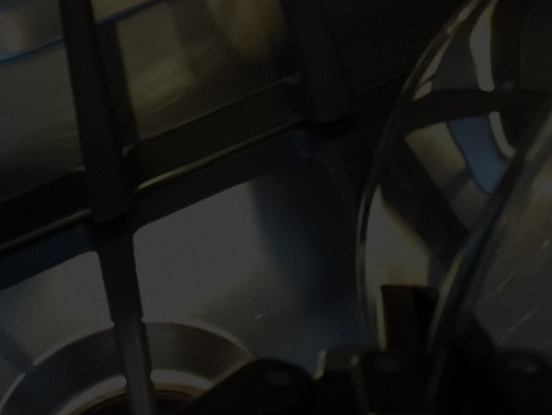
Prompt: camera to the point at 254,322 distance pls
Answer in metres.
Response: 0.322m

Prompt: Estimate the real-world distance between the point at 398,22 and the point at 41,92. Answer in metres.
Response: 0.145m

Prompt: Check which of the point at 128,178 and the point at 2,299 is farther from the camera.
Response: the point at 2,299

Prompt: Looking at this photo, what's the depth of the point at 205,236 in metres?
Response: 0.303m

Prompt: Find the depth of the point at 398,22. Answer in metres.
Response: 0.305m

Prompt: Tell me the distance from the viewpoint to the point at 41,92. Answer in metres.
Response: 0.282m

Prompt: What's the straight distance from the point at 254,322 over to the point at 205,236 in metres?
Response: 0.048m

